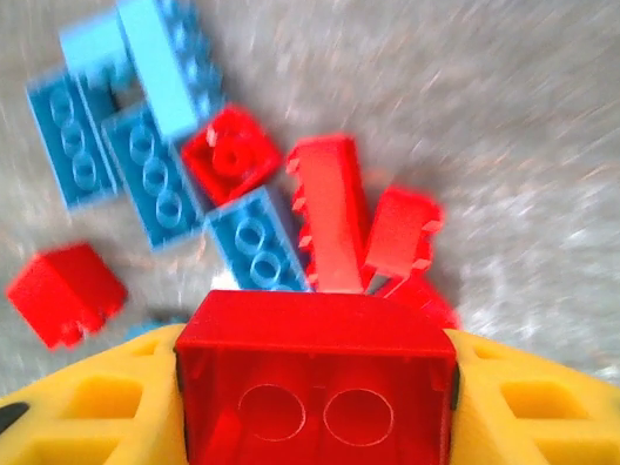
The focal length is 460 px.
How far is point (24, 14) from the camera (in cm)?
24.6
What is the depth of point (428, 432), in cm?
7.8
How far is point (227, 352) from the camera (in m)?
0.08
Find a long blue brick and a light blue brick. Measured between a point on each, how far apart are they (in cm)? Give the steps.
Long blue brick: at (170, 207), depth: about 21.2 cm
Light blue brick: at (68, 113), depth: about 22.2 cm
Difference across the image: about 7.0 cm
Depth difference = 22.2 - 21.2 = 1.0 cm
Straight-line distance = sqrt(difference across the image^2 + depth difference^2) = sqrt(7.0^2 + 1.0^2) = 7.1 cm
